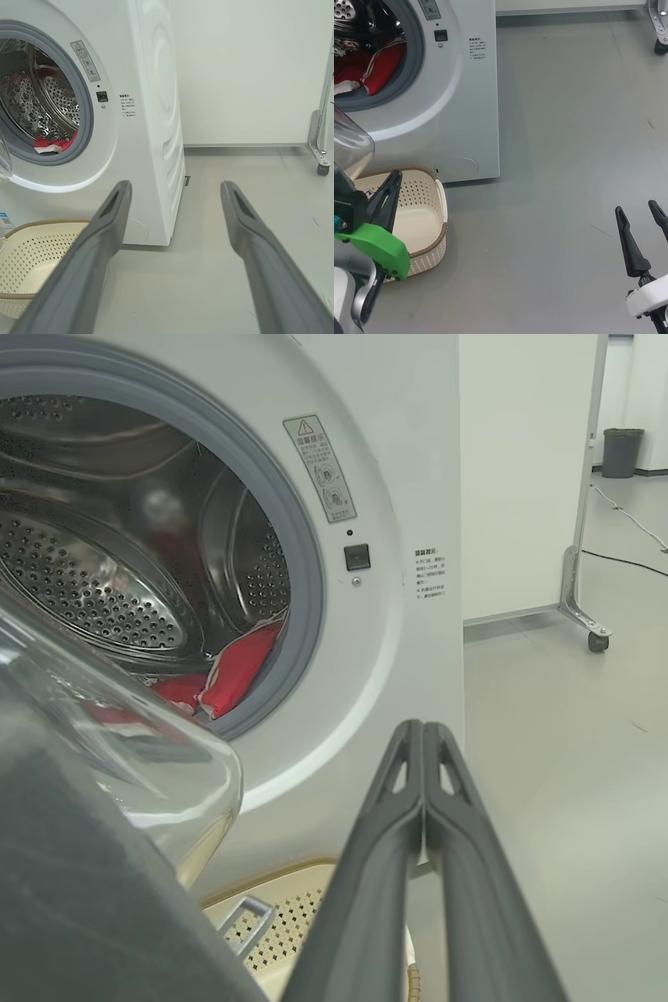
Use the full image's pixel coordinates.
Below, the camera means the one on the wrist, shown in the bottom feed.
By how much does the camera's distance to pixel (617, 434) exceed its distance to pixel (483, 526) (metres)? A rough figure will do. 1.6
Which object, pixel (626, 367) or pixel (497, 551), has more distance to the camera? pixel (626, 367)
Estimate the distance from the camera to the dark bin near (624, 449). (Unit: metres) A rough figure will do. 2.6
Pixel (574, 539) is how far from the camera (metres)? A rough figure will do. 1.1
